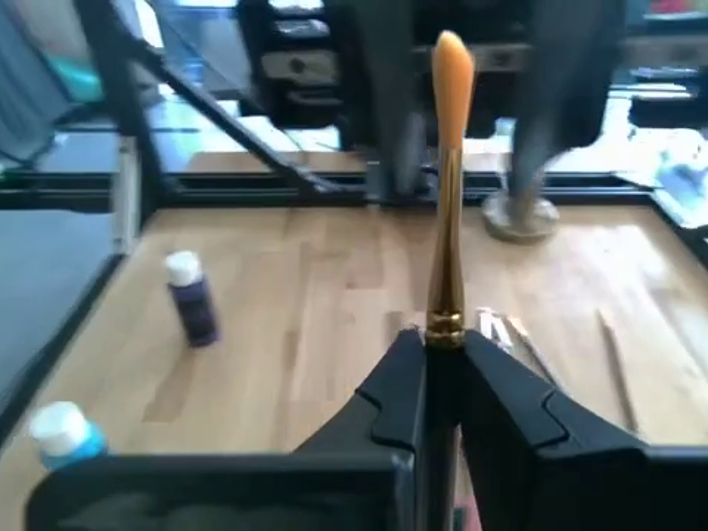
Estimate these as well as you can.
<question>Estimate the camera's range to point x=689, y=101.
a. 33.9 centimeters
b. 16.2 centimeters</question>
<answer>b</answer>
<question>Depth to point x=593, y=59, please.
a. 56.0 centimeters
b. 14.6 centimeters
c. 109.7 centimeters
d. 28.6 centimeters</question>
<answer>b</answer>
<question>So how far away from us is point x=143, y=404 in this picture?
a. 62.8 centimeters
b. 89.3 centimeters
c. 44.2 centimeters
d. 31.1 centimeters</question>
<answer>c</answer>
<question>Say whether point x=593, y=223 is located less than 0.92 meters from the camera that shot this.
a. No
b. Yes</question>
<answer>b</answer>
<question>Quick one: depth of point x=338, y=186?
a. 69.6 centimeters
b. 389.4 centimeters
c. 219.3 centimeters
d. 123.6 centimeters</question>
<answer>a</answer>
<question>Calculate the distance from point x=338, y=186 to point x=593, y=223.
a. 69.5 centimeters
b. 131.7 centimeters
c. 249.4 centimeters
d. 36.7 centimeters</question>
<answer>d</answer>
